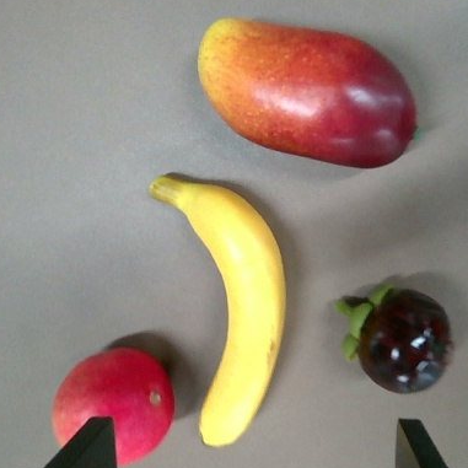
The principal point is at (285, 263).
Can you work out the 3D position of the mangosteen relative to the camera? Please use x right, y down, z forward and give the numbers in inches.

[2.6, 1.7, 10.6]

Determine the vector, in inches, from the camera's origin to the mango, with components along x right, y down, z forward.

[0.4, -3.3, 9.0]

